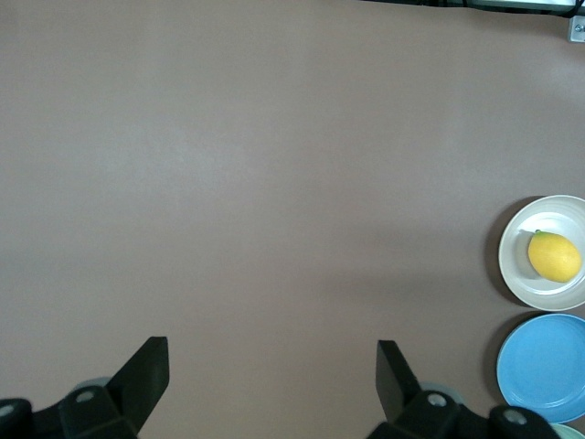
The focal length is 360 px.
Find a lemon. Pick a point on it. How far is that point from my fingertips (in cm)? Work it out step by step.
Where the fingertips would meet: pixel (273, 357), depth ≈ 16.4 cm
Lemon: pixel (553, 255), depth ≈ 55.5 cm
Ahead = object depth - fingertip depth = 55.5 - 16.4 = 39.1 cm
Right of the fingertips ≈ 41.8 cm
Down from the fingertips ≈ -1.1 cm
Distance = sqrt(ahead^2 + right^2 + down^2) = sqrt(39.1^2 + 41.8^2 + (-1.1)^2) = 57.2 cm
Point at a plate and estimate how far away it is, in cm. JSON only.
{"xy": [541, 358], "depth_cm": 62.0}
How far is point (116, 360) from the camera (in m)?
0.625
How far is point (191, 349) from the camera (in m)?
0.625
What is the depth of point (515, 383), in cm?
62.1
